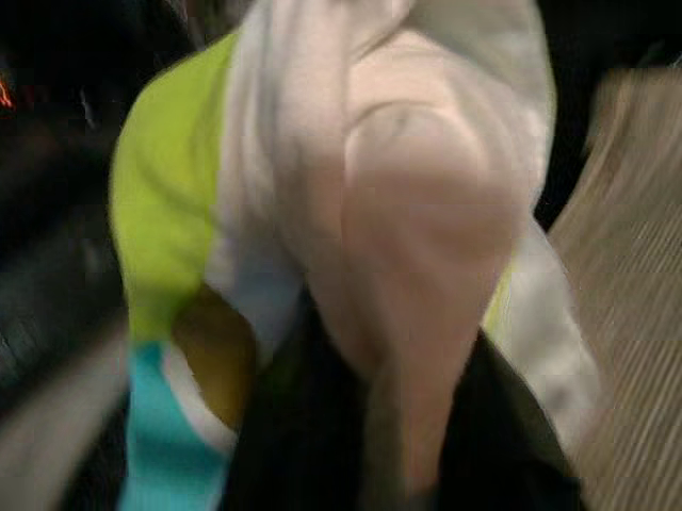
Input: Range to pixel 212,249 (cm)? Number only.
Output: 9.7
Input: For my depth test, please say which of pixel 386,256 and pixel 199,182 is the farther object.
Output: pixel 199,182
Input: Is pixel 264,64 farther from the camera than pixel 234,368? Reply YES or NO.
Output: NO
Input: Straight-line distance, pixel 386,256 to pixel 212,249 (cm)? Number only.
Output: 5.1
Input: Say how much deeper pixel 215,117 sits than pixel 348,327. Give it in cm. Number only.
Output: 2.4
